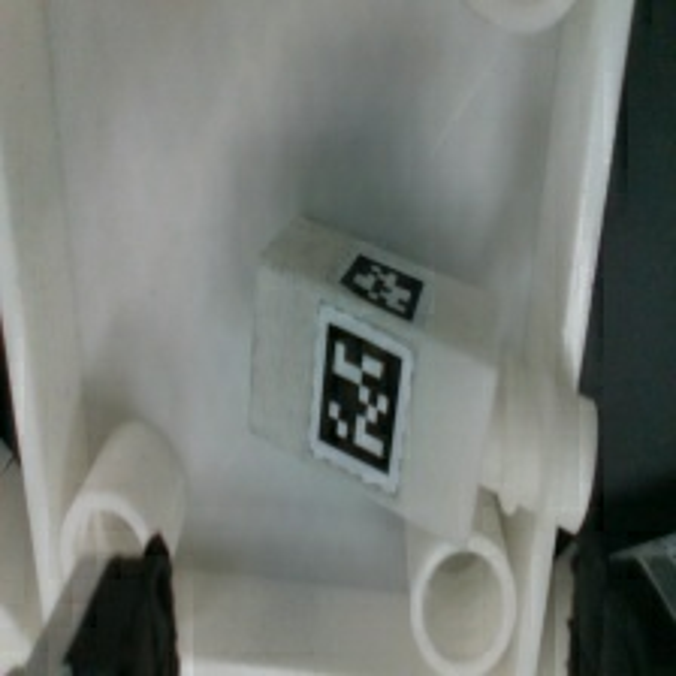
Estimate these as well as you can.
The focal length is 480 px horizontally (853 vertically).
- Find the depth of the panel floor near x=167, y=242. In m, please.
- 0.159 metres
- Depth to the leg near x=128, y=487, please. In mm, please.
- 158 millimetres
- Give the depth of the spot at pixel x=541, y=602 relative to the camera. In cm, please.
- 15.3 centimetres
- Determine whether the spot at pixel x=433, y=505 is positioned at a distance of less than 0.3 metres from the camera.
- yes
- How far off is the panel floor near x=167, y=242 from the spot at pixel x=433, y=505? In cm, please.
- 9.8 centimetres
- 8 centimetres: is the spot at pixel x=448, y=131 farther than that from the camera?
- yes
